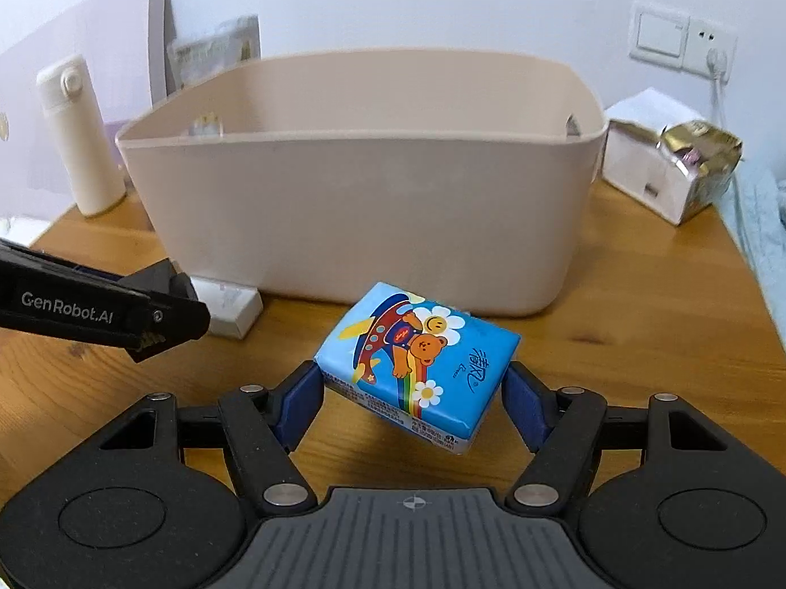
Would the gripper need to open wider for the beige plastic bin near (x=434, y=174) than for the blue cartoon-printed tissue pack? yes
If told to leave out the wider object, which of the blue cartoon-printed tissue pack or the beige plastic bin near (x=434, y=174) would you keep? the blue cartoon-printed tissue pack
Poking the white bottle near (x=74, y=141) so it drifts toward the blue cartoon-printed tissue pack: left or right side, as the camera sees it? left
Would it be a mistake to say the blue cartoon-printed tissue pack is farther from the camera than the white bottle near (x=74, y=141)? yes
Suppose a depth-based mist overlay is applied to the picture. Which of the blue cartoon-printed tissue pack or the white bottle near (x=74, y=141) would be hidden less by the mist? the blue cartoon-printed tissue pack
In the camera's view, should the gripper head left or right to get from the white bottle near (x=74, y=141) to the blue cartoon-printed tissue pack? right
